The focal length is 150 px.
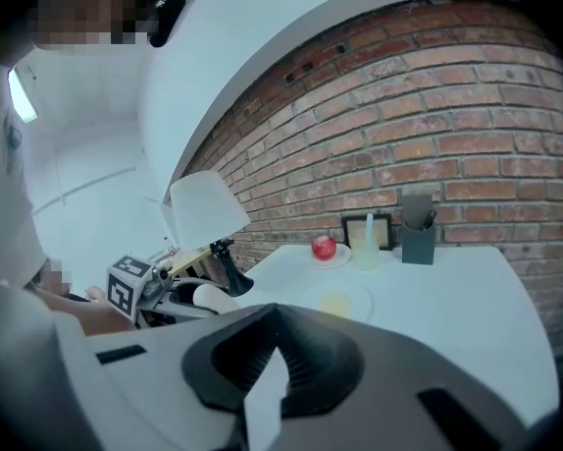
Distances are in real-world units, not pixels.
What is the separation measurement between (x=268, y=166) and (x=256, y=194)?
144mm

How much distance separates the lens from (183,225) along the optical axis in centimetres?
31.5

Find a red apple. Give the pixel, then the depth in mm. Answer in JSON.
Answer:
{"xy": [322, 246], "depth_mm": 411}

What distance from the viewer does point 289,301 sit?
322 mm

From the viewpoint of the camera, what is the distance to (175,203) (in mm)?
324

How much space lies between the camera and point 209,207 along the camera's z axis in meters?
0.326

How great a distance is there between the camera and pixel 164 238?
5.540 ft

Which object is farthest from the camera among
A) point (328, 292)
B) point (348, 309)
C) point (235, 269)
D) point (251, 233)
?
point (251, 233)

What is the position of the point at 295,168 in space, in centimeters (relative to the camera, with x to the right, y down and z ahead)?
(4.7, -19.2, 49.0)

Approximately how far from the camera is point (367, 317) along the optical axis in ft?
0.691

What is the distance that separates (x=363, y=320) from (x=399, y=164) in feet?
1.182

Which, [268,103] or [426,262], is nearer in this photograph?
[426,262]

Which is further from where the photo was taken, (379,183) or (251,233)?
(251,233)

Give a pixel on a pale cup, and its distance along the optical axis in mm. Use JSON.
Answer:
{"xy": [368, 251], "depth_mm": 312}

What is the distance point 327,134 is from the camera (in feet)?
1.253

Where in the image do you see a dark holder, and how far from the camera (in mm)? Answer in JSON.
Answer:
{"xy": [418, 242], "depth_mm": 265}

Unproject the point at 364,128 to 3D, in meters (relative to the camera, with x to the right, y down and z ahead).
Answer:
(0.206, -0.250, 0.317)

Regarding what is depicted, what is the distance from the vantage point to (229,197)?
1.182 feet

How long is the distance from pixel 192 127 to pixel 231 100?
236 mm

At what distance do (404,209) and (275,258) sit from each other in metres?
0.448
